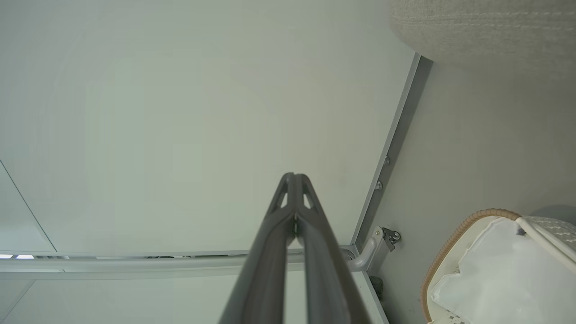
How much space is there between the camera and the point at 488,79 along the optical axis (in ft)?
1.507

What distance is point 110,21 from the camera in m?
0.468

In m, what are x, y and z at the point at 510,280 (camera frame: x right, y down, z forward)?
(0.381, 0.205, 0.357)

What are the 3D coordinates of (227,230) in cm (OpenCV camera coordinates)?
(-22.4, 25.6, 81.6)

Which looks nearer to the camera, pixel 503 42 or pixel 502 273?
pixel 503 42

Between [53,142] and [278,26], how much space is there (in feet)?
2.209

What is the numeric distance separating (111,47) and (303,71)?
17.98 inches

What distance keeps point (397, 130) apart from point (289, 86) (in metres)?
0.424

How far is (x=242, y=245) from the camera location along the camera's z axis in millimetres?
865

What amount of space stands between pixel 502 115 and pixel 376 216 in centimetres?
55.8

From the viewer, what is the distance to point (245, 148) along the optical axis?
665 mm

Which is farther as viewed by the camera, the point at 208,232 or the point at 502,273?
the point at 208,232

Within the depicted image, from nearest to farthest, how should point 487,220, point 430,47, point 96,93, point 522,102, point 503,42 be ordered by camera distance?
point 503,42
point 430,47
point 487,220
point 522,102
point 96,93

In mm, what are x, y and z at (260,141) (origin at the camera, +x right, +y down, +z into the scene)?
(-81, -57, 661)

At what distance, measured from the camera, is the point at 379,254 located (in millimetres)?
838

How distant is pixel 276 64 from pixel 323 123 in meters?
0.212

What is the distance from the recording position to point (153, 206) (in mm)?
722

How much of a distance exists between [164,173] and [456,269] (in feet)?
2.484

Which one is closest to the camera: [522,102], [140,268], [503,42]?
[503,42]

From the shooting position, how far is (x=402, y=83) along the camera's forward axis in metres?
0.617

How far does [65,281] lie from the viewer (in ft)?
2.221

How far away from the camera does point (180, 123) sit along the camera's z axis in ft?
1.973

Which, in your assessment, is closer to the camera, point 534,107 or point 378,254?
point 534,107
